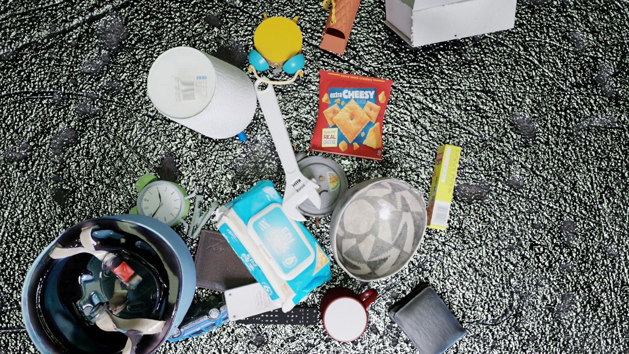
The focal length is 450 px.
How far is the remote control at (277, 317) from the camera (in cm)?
78.3
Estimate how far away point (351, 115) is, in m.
0.77
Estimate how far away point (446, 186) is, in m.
0.78
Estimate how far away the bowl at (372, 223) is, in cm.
75.5
